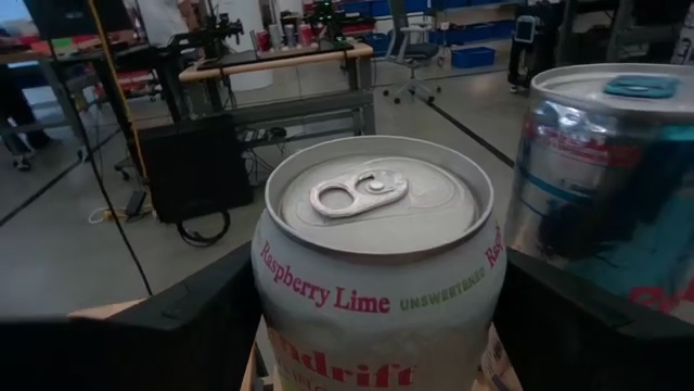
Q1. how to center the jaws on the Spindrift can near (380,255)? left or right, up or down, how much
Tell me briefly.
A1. Needs 0.1 inches left and 0.8 inches up to point at the Spindrift can near (380,255).

